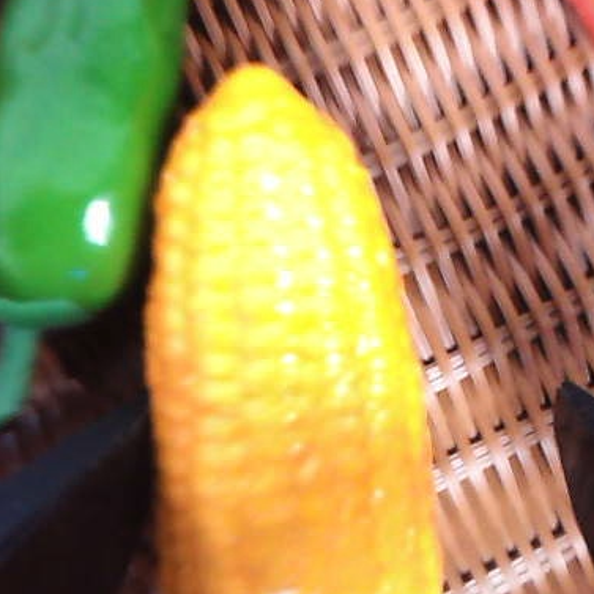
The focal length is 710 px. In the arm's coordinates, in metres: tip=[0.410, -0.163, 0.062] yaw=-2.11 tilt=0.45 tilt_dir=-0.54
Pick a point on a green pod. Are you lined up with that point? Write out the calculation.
Green pod: at (84, 123)
Where the gripper would land: (367, 406)
Offset right in the picture ≈ -0.046 m
Offset up in the picture ≈ 0.048 m
Picture right, in the arm's axes = (cos(yaw), sin(yaw)) = (cos(-2.11), sin(-2.11)) = (-0.513, -0.858)
Picture up, in the arm's axes = (-sin(yaw), cos(yaw)) = (0.858, -0.513)
Move = offset right × picture right + offset up × picture up = -0.046 × (-0.513, -0.858) + 0.048 × (0.858, -0.513) = (0.065, 0.015) m
Goal = tip + move = (0.410, -0.163) + (0.065, 0.015) = (0.475, -0.148) m
Distance to move = √(0.065² + 0.015²) = 0.067 m
Lined up (within 0.02 m)? 0.067 ≥ 0.02, so no
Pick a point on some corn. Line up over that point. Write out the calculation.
Corn: at (287, 361)
Where the gripper would land: (367, 406)
Offset right in the picture ≈ -0.011 m
Offset up in the picture ≈ 0.009 m
Picture right, in the arm's axes = (cos(yaw), sin(yaw)) = (cos(-2.11), sin(-2.11)) = (-0.513, -0.858)
Picture up, in the arm's axes = (-sin(yaw), cos(yaw)) = (0.858, -0.513)
Move = offset right × picture right + offset up × picture up = -0.011 × (-0.513, -0.858) + 0.009 × (0.858, -0.513) = (0.013, 0.005) m
Goal = tip + move = (0.410, -0.163) + (0.013, 0.005) = (0.423, -0.158) m
Distance to move = √(0.013² + 0.005²) = 0.014 m
Lined up before the move (within 0.02 m)? 0.014 < 0.02, so yes
